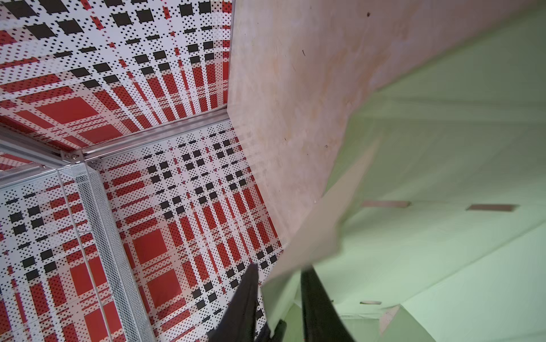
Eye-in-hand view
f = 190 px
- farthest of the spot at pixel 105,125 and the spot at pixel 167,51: spot at pixel 105,125
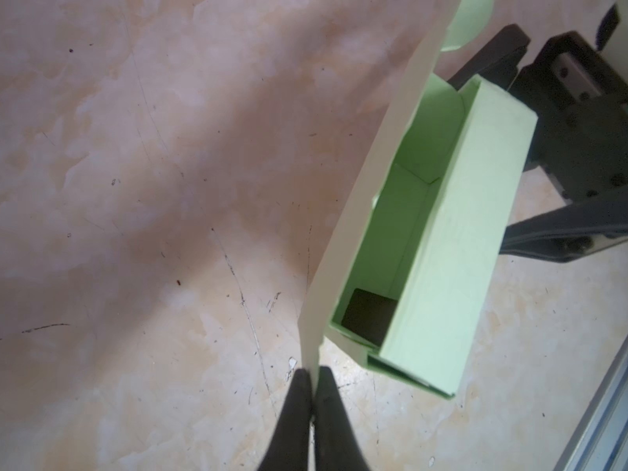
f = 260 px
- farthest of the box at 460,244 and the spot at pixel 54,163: spot at pixel 54,163
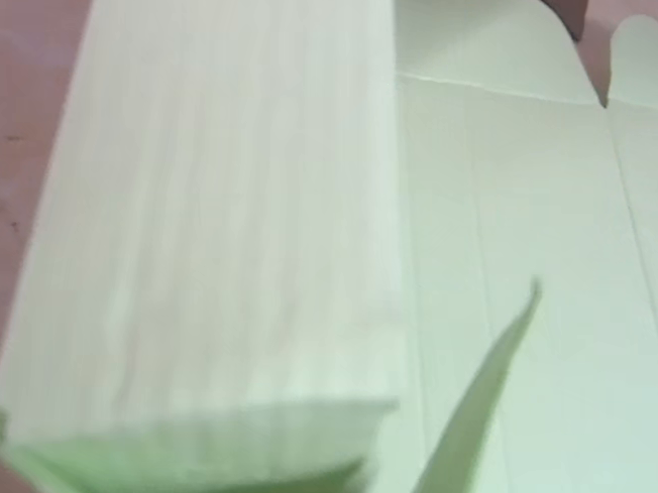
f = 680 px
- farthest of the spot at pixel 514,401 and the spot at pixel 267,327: spot at pixel 514,401
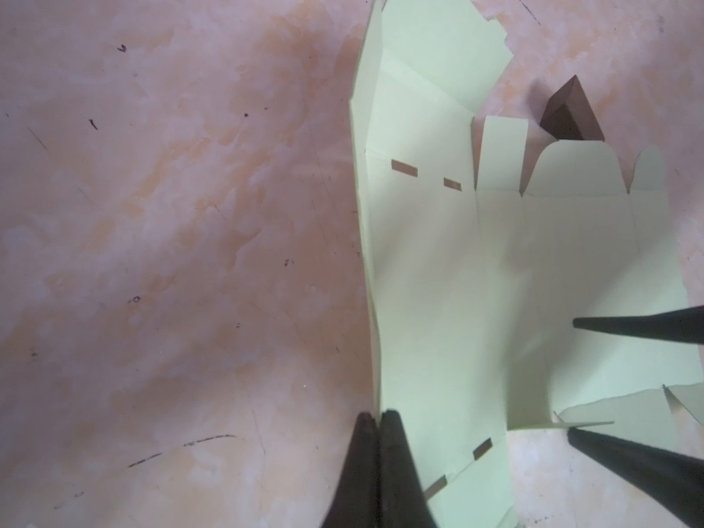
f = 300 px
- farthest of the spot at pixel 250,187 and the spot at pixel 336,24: spot at pixel 336,24
